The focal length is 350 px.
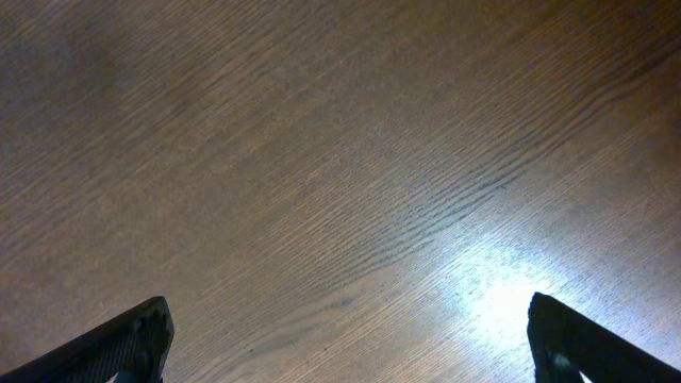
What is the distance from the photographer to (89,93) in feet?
0.747

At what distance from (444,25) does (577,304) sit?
0.249 m

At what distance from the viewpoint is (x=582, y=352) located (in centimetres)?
6.9

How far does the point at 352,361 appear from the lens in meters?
0.271

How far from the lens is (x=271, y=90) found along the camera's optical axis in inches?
9.43

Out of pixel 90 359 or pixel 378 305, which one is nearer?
pixel 90 359

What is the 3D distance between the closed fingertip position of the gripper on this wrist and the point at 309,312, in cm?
17.8

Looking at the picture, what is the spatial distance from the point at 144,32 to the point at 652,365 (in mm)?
283

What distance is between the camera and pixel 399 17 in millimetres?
242

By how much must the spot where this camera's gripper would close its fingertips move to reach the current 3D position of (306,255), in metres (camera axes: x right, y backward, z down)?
(-0.022, -0.162, 0.014)

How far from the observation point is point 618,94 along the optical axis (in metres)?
0.264

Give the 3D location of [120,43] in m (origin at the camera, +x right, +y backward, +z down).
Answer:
(-0.143, -0.226, -0.097)

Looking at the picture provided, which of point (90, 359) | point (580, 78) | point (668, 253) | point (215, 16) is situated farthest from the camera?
point (668, 253)

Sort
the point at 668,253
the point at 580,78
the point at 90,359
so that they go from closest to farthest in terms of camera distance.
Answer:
the point at 90,359
the point at 580,78
the point at 668,253

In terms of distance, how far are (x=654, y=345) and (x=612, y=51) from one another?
0.250 metres

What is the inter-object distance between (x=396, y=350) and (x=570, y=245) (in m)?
0.164

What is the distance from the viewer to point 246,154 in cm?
24.3

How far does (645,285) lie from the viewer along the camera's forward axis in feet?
0.944

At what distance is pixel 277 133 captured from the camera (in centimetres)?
24.4

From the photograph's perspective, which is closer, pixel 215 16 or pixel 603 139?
pixel 215 16

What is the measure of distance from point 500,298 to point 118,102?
0.318m

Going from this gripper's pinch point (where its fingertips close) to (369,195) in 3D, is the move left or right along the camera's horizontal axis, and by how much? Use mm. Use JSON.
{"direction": "right", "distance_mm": 24}

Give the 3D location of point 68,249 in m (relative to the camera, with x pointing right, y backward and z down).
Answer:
(-0.188, -0.239, 0.041)

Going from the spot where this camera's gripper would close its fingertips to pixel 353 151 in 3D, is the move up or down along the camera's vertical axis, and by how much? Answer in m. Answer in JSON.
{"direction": "up", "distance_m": 0.063}

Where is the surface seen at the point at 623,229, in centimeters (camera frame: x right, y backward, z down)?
(23.3, -27.9, 3.2)

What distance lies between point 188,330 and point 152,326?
201mm
